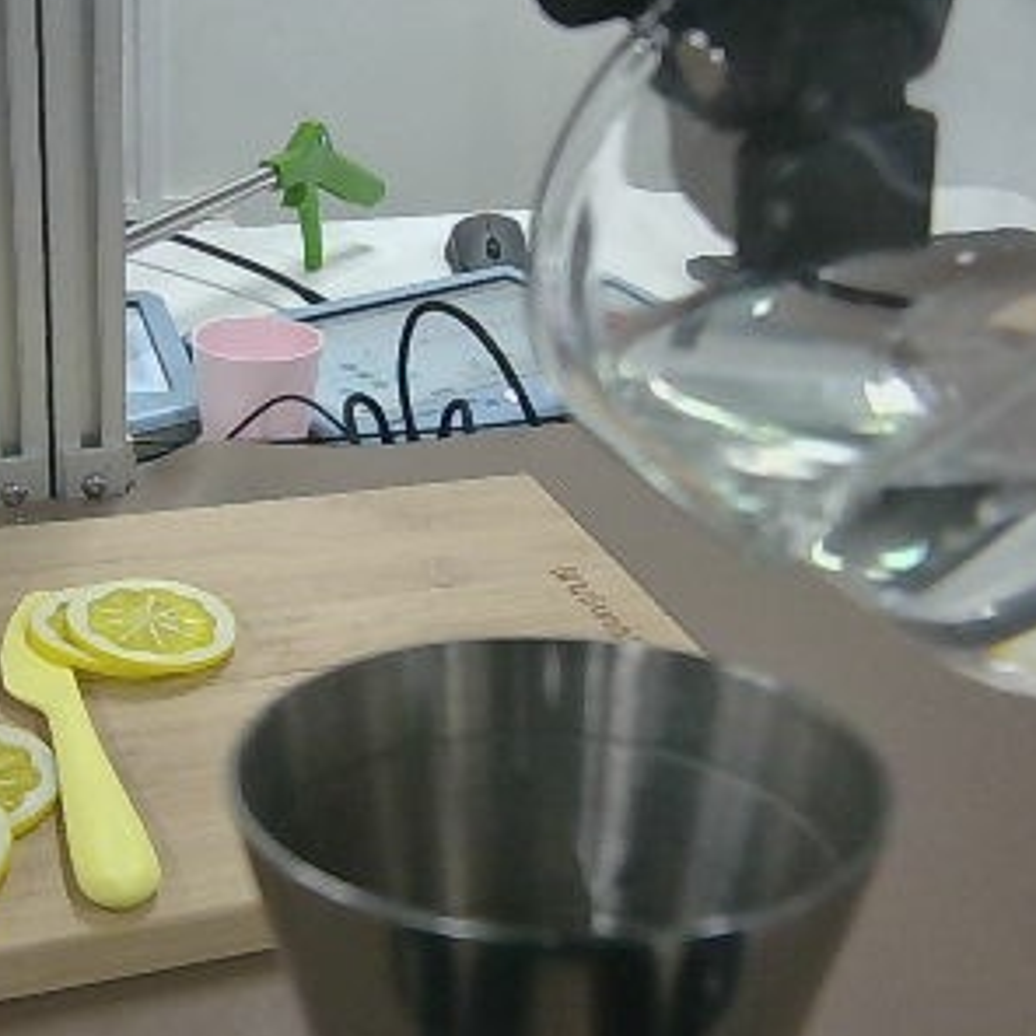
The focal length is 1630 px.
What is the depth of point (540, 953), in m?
0.106
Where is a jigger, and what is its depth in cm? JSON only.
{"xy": [561, 869], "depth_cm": 14.1}
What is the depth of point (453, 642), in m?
0.134
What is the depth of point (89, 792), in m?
0.457
